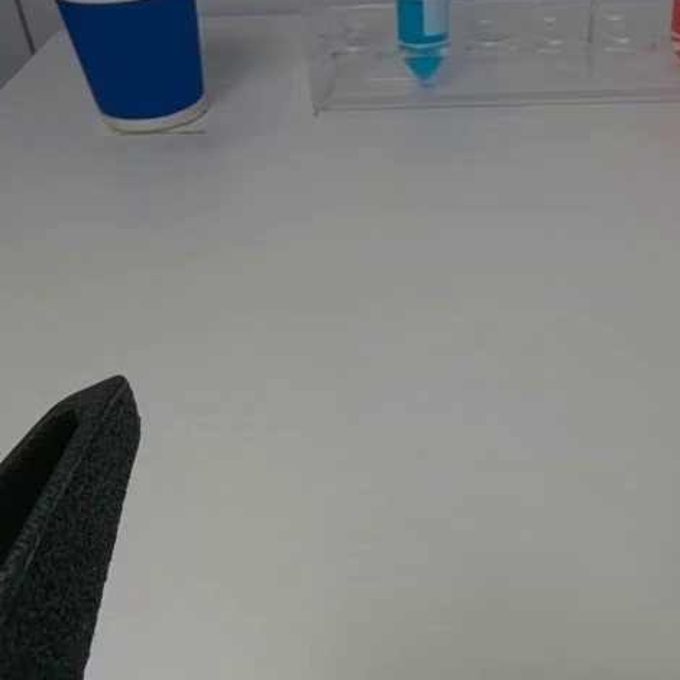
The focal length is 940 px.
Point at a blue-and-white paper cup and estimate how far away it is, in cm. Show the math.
Pixel: (133, 77)
Edge pixels: (66, 29), (198, 18)
Apparent size = sqrt((198 - 66)**2 + (29 - 18)**2) = 132 px
True size ~ 6.5 cm
Distance = focal length * true size / apparent size = 940 * 6.5 / 132 = 46.3 cm
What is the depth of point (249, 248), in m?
0.413
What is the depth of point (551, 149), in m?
0.477
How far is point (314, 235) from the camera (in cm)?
41.8
